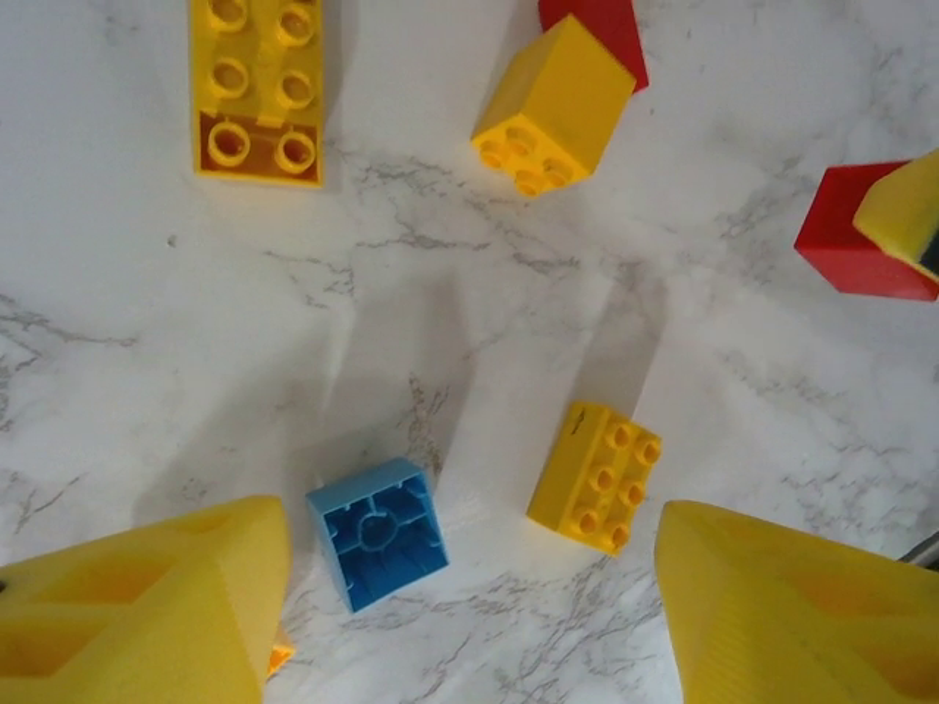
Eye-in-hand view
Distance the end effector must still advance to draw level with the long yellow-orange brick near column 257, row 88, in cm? 8.8 centimetres
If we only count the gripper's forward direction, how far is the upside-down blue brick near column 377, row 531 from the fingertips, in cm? 5.4 centimetres
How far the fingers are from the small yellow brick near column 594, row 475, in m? 0.112 metres
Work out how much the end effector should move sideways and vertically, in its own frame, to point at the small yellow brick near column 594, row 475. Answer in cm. Right 4.1 centimetres / down 6.3 centimetres
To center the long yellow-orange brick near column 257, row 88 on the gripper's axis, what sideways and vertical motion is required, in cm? Left 5.6 centimetres / up 5.9 centimetres
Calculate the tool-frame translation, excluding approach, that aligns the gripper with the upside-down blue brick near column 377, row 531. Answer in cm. Left 2.9 centimetres / down 6.0 centimetres
